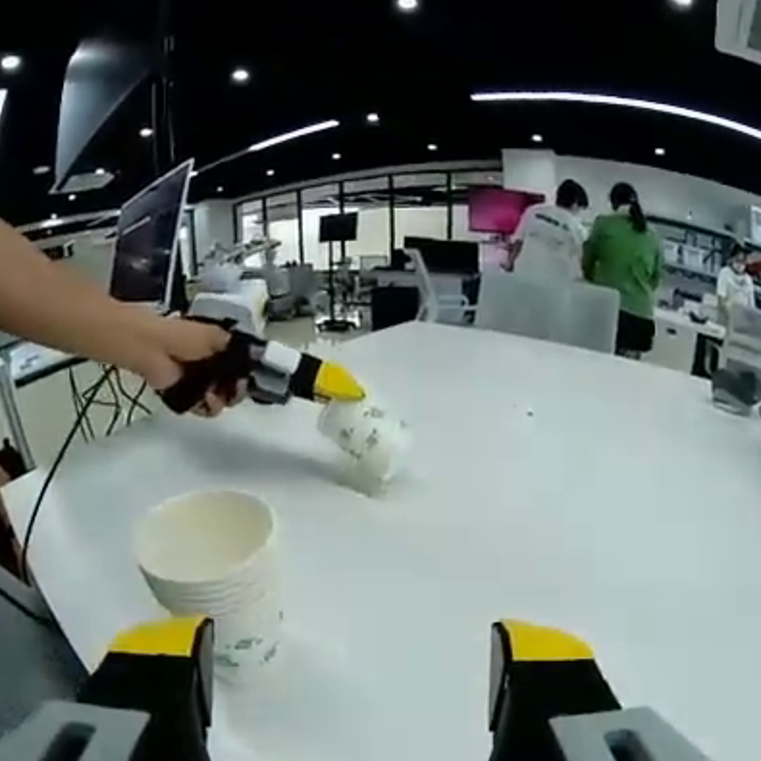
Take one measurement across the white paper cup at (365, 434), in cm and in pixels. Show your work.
Real size ≈ 5.7 cm
Edges: (347, 453), (389, 411)
Size in pixels = √((389 - 347)² + (453 - 411)²) = 59 px
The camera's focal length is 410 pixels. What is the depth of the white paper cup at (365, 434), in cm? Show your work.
Depth = focal length × real size / size in pixels = 410 × 5.7 / 59 = 39.6 cm
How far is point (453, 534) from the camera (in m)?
0.335
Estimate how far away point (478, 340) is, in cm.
103.0
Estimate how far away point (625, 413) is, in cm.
56.9
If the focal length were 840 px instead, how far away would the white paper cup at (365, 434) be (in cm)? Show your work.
Depth = focal length × real size / size in pixels = 840 × 5.7 / 59 = 81.2 cm
